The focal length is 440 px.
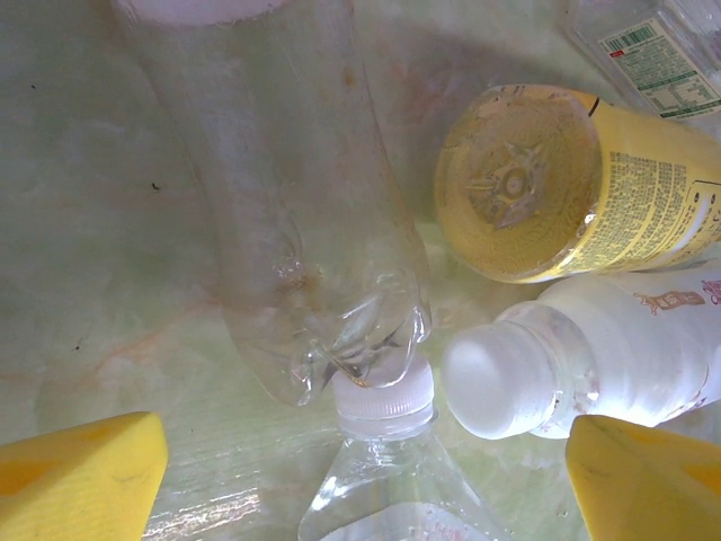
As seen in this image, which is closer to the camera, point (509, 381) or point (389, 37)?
point (509, 381)

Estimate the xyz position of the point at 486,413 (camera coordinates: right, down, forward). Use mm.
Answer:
(44, 50, 153)

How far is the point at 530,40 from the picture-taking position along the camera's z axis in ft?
0.709

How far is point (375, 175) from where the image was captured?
0.580ft

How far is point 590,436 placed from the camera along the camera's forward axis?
3.16 inches

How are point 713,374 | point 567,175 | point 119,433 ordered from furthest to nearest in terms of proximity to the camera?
point 713,374
point 567,175
point 119,433

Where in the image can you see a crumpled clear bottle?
(294, 225)

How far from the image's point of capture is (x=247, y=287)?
15.4cm

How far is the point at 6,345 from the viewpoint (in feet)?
0.402

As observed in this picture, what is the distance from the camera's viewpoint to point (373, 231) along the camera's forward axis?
0.580 feet

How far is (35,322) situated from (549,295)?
17.9 cm

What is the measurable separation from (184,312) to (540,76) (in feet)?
0.655

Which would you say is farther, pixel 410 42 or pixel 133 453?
pixel 410 42

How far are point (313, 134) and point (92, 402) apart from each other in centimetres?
11.5

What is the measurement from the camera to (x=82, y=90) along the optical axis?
13.0cm

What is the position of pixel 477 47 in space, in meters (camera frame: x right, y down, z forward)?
(0.053, -0.101, 0.200)

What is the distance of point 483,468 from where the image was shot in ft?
0.681

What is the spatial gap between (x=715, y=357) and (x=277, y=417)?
17.3cm
